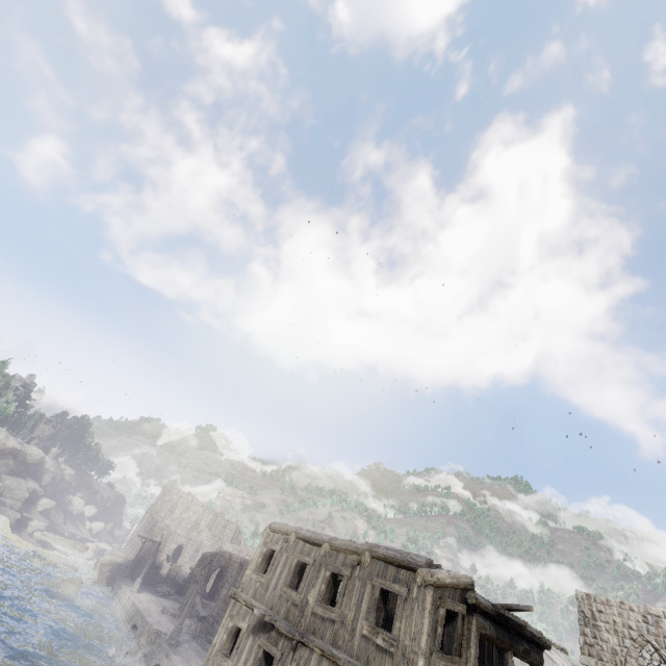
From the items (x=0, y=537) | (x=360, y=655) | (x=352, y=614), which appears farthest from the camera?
(x=0, y=537)

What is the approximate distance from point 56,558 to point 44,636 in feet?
110

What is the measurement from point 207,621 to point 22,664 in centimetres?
1583

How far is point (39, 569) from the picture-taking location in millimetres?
38594

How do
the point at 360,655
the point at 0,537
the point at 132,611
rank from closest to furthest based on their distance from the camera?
the point at 360,655, the point at 132,611, the point at 0,537

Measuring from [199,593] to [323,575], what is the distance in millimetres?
34873

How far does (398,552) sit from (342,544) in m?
2.47

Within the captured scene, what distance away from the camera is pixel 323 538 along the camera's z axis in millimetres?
13055

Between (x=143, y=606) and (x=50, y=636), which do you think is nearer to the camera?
(x=50, y=636)

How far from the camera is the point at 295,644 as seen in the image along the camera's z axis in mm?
10875

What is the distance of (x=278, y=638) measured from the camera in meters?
11.5

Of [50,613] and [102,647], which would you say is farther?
[50,613]

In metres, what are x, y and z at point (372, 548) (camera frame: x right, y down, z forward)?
(1.31, 7.23, 11.16)

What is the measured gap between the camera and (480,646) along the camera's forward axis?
510 inches

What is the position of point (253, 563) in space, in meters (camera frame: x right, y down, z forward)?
(-3.57, 10.33, 14.92)

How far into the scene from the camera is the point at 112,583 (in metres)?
43.7

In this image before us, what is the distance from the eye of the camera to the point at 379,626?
9695 mm

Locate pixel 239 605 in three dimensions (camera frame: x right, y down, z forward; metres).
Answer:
(-3.85, 11.24, 13.76)

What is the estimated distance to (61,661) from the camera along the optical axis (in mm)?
21438

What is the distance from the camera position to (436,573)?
9625 millimetres

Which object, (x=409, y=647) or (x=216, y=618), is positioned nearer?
(x=409, y=647)

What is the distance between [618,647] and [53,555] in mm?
67197

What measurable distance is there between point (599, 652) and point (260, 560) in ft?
61.6
